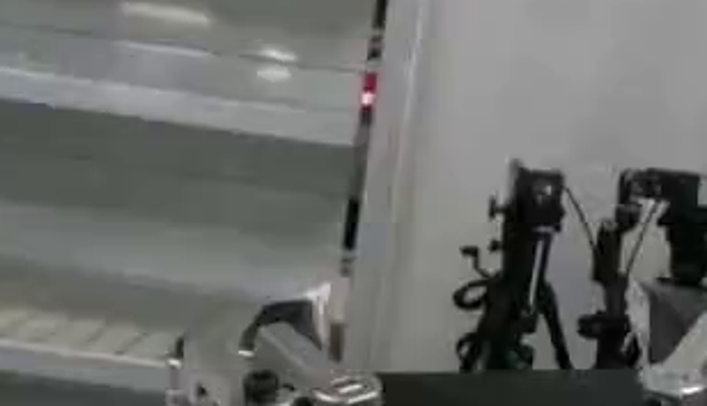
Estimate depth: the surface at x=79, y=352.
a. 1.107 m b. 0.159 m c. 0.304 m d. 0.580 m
a.
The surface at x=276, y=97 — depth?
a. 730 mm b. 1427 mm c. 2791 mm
b.
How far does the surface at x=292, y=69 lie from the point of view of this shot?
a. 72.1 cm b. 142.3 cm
b.
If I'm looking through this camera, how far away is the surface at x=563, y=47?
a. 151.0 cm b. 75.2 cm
a.
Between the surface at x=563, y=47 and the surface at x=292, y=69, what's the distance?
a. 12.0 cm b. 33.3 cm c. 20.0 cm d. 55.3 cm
d.
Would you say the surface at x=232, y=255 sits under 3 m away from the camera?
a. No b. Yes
b.
